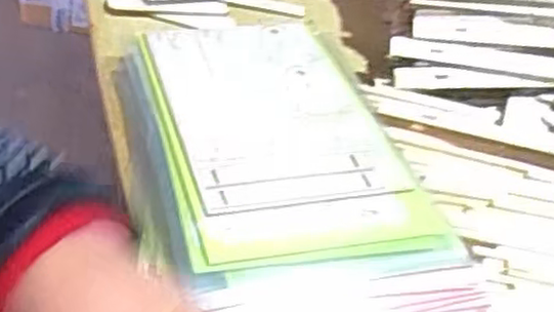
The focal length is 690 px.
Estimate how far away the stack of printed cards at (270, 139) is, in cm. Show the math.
Opposite edges: (141, 224), (449, 224)
Actual size: about 19.9 cm
Apparent size = 449 - 141 = 308 px
Depth = focal length * actual size / apparent size = 690 * 19.9 / 308 = 44.6 cm
